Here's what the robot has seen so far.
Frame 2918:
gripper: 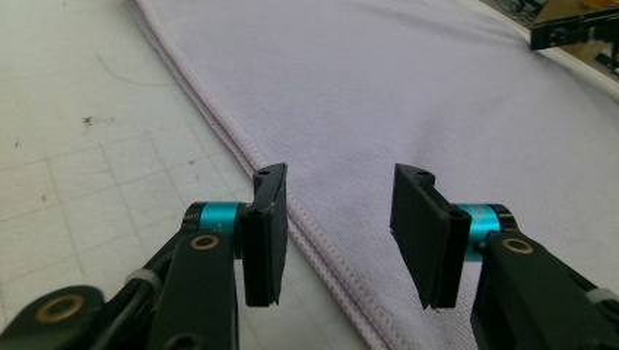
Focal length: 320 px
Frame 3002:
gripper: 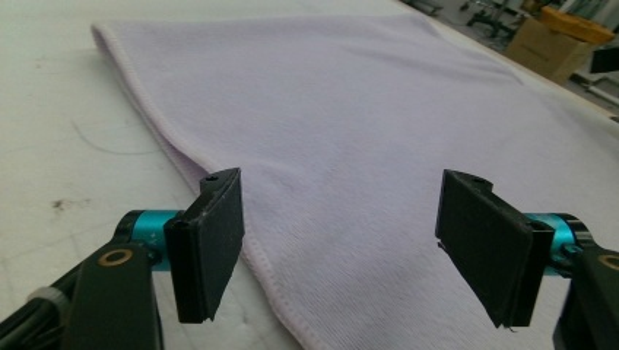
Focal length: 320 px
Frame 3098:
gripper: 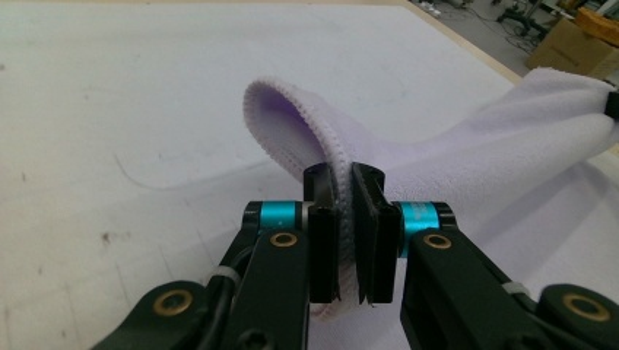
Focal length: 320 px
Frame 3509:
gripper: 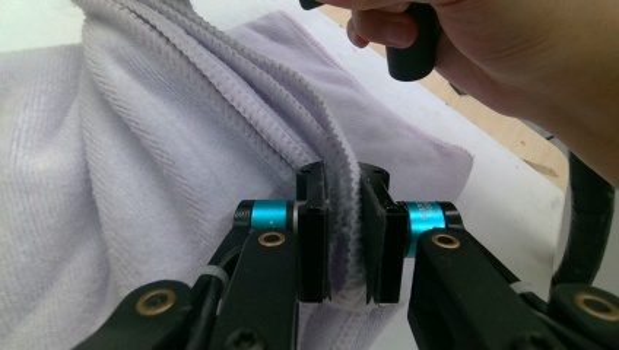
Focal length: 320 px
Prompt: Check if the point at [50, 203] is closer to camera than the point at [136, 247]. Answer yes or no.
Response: No.

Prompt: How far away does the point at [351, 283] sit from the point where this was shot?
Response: 8.9 centimeters.

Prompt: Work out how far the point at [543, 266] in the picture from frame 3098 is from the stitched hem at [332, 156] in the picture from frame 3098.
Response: 20.5 centimeters.

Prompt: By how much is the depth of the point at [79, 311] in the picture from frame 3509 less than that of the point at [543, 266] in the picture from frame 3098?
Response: 11.0 centimeters.

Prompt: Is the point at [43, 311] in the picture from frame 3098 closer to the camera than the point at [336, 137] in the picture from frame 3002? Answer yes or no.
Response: Yes.

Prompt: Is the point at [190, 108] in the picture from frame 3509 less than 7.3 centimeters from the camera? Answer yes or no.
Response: No.

